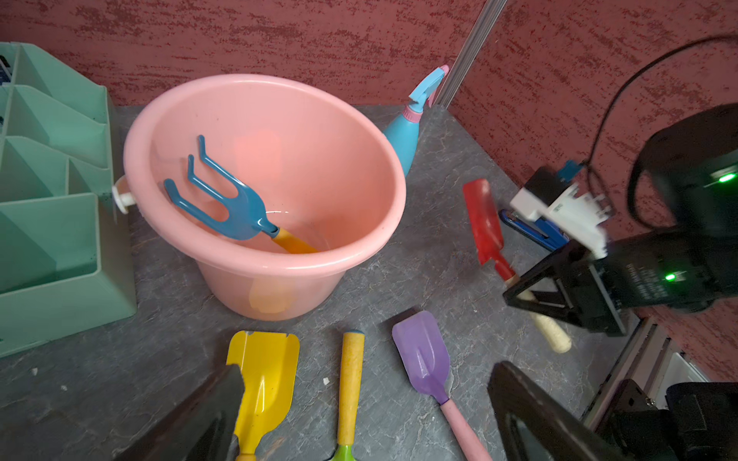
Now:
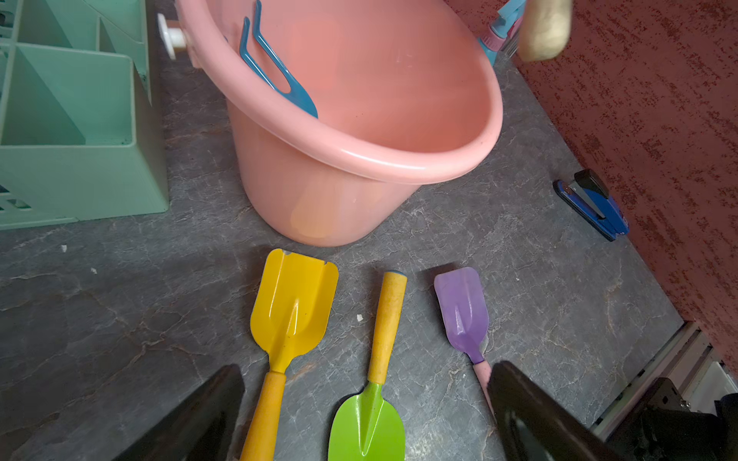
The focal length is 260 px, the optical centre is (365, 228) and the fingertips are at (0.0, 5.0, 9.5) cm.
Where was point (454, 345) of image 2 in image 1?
[419, 389]
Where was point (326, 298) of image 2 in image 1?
[290, 369]
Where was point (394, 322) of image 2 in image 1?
[356, 380]
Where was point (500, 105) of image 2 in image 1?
[402, 187]
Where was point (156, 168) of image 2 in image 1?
[122, 280]
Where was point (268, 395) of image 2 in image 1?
out of view
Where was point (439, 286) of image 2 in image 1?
[398, 334]
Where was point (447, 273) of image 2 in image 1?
[404, 321]
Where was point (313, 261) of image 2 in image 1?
[275, 336]
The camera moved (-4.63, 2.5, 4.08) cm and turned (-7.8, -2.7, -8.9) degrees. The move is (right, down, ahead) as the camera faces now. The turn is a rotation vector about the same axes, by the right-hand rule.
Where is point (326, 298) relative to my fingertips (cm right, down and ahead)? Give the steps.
Match in image 1: (290, 369)
Lens distortion: small
With the camera's turn undone = (290, 369) rotated by (7.8, 2.7, 8.9) degrees = (290, 314)
Parallax in x = 290 - 326 = -36 px
Pixels from centre = 290 - 365 = -75 px
Depth = (focal length · move right - pixels from centre · move ahead) / parallax = (260 · (-4.63) - (-75) · 4.08) / (-36) = (-1203.8 - (-306)) / (-36) = -897.8 / (-36) = 24.9 cm
Right of the camera ≈ -3.8 cm
Down from the camera ≈ 6.2 cm
From the fingertips = (right, down, depth) - fingertips = (-3.8, 6.2, 24.9) - (0.0, 5.0, 9.5) = (-3.8, 1.2, 15.4) cm
Between the fingers? no
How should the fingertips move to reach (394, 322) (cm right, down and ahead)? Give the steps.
Match in image 1: (356, 380)
Lens distortion: small
With the camera's turn undone = (356, 380) rotated by (7.8, 2.7, 8.9) degrees = (349, 334)
Parallax in x = 349 - 394 = -45 px
Pixels from centre = 349 - 365 = -16 px
Depth = (focal length · move right - pixels from centre · move ahead) / parallax = (260 · (-4.63) - (-16) · 4.08) / (-45) = (-1203.8 - (-65.28)) / (-45) = -1138.52 / (-45) = 25.3 cm
Right of the camera ≈ 2.8 cm
Down from the camera ≈ 8.6 cm
From the fingertips = (right, down, depth) - fingertips = (2.8, 8.6, 25.3) - (0.0, 5.0, 9.5) = (2.8, 3.6, 15.8) cm
Between the fingers? no
